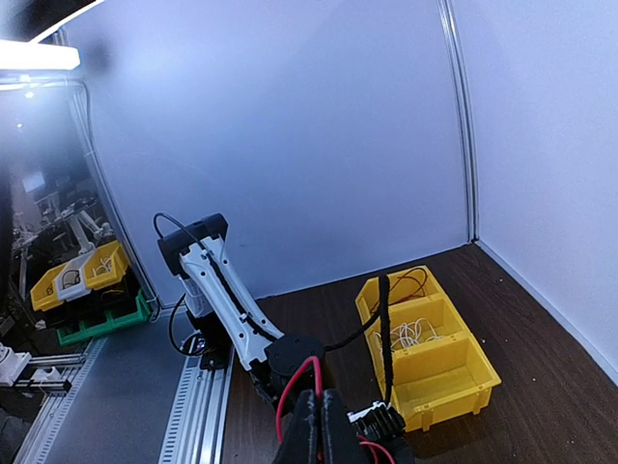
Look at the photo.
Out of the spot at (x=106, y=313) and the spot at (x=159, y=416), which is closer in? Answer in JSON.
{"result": "spot at (x=159, y=416)"}
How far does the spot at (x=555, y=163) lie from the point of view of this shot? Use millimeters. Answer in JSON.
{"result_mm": 509}
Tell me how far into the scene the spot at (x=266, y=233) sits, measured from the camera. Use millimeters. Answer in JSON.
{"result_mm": 889}
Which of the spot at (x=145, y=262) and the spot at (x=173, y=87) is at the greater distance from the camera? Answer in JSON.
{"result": "spot at (x=145, y=262)"}
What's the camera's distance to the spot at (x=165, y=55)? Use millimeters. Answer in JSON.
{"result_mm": 679}
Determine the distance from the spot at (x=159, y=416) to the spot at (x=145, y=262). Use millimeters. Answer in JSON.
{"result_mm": 475}
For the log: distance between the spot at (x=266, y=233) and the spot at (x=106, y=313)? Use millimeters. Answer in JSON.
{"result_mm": 560}
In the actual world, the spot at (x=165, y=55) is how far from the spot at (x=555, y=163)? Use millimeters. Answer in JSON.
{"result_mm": 909}
